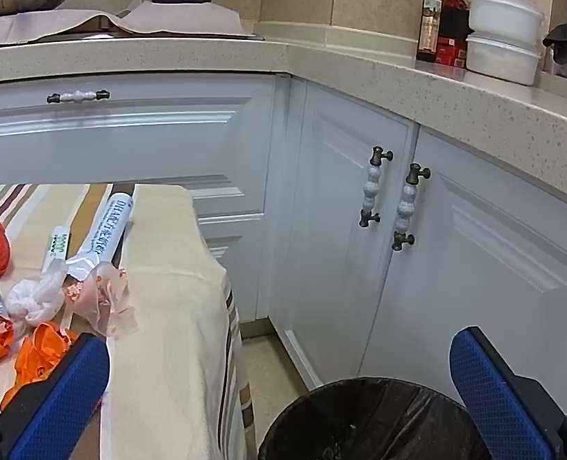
1. Who's farther from the camera here, the spot at pixel (195, 181) or the spot at pixel (114, 261)?
the spot at pixel (195, 181)
2. What's the depth of the spot at pixel (497, 222) in this frame in mm? No need to be exact.
403 millimeters
3. How far does the spot at pixel (409, 14) lie from the point of view of this shot in mm? No need to be exact.
921 millimeters
4. Which one is closer up, the spot at pixel (565, 144) or the spot at pixel (116, 5)?
the spot at pixel (565, 144)
5. Estimate the camera's range to the spot at pixel (294, 27). Report lengths in mm. No need to be exact.
1009 millimeters
6. Give an estimate of the distance between the spot at pixel (409, 14) and the spot at pixel (116, 5). Report lengths in mm. No need to be exact.
843 millimeters
7. What distance is there between the spot at pixel (114, 261) and the spot at pixel (497, 222) in mm? No need to be exact.
380 millimeters
